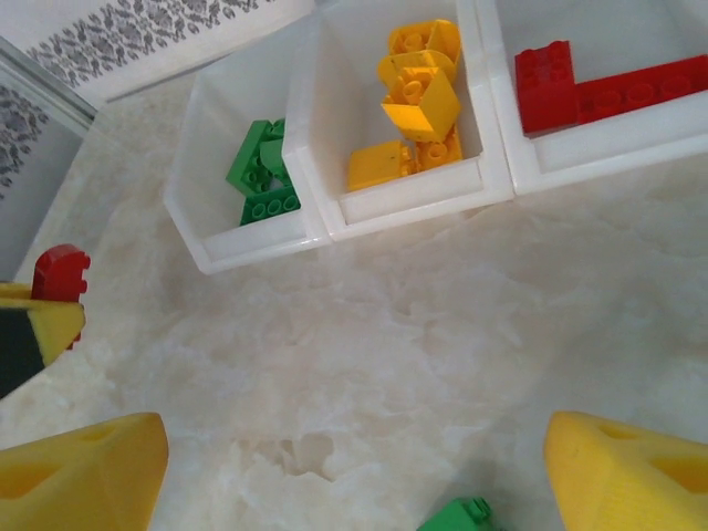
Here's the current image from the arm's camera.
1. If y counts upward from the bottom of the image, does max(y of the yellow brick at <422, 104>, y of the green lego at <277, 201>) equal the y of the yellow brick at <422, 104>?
Yes.
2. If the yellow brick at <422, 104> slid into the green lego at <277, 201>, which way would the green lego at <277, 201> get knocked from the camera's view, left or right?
Left.
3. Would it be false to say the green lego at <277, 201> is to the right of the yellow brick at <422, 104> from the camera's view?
Yes.
